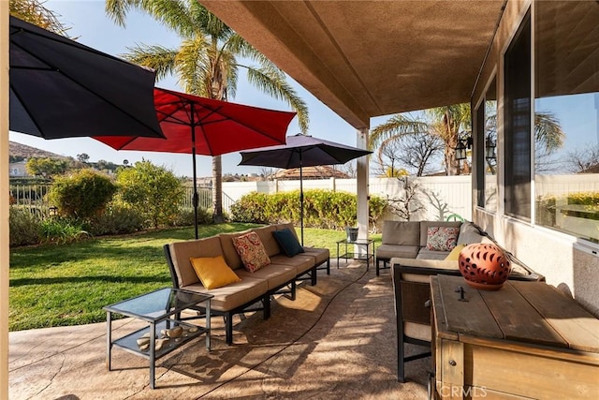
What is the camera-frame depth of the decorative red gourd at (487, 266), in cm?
169.1
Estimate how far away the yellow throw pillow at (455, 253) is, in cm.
308.8
